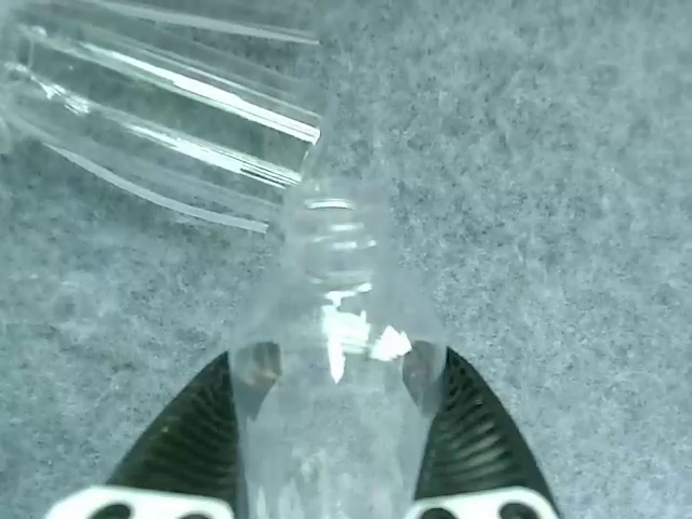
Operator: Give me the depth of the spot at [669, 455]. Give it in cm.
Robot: Somewhere near 20.1 centimeters.
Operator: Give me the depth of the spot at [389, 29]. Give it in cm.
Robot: Somewhere near 16.6 centimeters.
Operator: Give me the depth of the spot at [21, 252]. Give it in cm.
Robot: Somewhere near 16.1 centimeters.
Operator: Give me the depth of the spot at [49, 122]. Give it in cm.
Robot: Somewhere near 15.7 centimeters.
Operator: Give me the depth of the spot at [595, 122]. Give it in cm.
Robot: Somewhere near 17.9 centimeters.
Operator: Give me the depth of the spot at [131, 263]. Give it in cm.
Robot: Somewhere near 16.5 centimeters.
